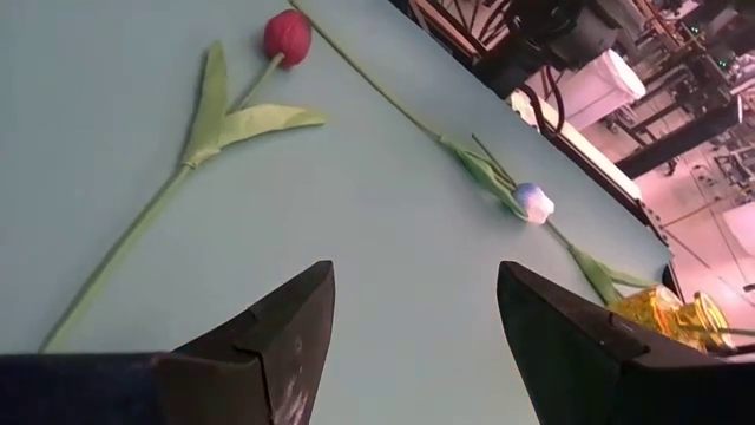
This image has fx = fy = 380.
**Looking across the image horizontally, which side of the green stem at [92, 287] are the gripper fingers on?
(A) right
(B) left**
A

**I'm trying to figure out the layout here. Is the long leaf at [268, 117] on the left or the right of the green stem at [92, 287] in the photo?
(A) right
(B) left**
A

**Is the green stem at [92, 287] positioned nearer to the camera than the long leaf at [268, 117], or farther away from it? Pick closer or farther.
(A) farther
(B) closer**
B

